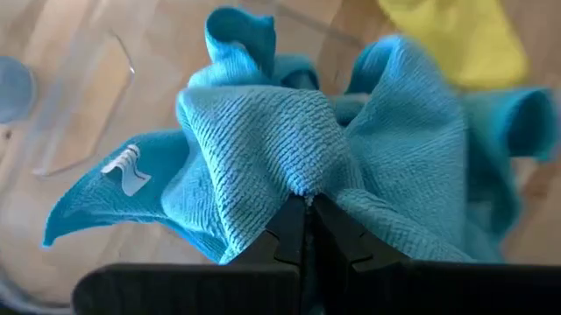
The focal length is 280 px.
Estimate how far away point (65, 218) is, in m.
0.139
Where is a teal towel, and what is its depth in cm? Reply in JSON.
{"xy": [289, 149], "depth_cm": 10.2}
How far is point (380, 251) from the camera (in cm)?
6.3
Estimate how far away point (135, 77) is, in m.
0.226
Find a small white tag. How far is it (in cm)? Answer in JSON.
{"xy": [125, 171], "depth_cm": 15.2}
